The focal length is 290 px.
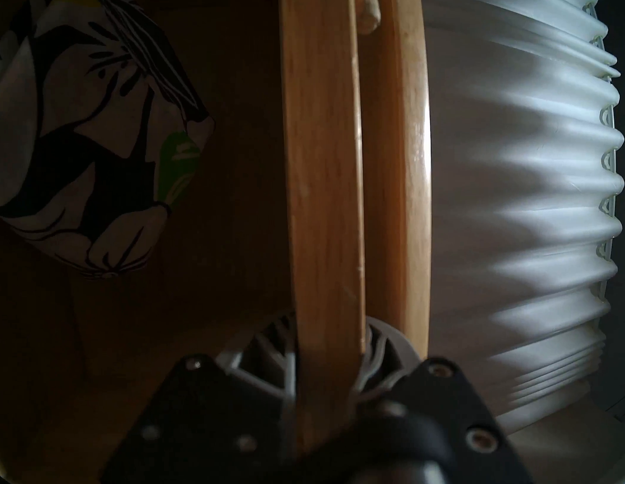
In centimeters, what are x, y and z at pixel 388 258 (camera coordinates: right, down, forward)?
(2.9, 0.7, 10.9)

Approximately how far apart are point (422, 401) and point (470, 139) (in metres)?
1.181

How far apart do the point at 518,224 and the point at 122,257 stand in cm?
138.3

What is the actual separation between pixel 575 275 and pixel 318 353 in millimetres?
1769

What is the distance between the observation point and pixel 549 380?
135.7cm

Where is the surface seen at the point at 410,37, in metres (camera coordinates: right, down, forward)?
(0.036, -0.074, 0.094)

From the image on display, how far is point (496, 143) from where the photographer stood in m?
1.032

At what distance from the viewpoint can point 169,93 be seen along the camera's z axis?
0.184 m

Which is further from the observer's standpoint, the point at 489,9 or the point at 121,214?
the point at 489,9

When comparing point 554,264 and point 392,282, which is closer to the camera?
point 392,282

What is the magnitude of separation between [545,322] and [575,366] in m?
0.510

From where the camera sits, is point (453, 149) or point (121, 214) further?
point (453, 149)

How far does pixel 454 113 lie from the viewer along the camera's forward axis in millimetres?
974

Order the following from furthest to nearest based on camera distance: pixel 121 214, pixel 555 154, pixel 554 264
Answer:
pixel 554 264
pixel 555 154
pixel 121 214

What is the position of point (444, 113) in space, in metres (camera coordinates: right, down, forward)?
(0.476, -0.461, 0.967)

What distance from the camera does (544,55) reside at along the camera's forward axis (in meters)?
0.989

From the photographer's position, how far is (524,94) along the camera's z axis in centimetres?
101.1

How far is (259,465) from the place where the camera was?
0.048 metres

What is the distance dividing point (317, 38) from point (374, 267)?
0.263ft

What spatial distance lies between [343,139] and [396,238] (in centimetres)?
4.8

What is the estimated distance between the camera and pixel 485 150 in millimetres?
1032

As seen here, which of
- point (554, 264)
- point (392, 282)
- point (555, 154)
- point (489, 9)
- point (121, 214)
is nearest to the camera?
point (392, 282)

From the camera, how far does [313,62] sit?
0.067m
